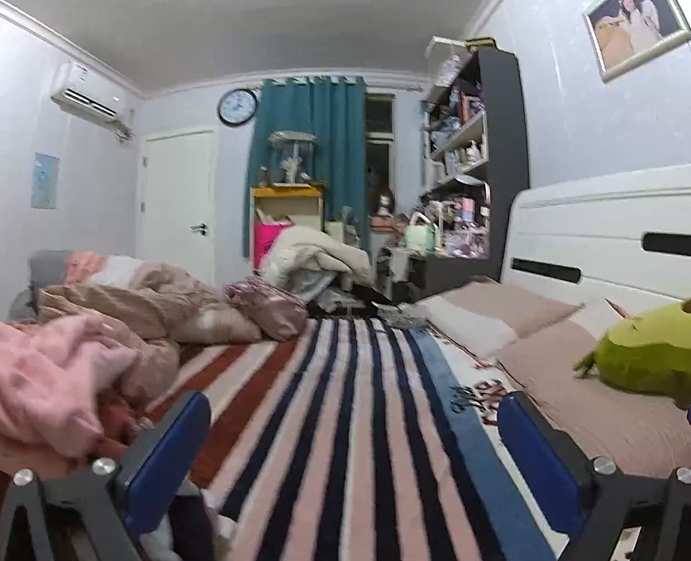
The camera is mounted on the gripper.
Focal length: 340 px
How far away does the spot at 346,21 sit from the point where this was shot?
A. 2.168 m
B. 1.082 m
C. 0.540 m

A. 2.168 m

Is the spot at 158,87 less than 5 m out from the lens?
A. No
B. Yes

B. Yes

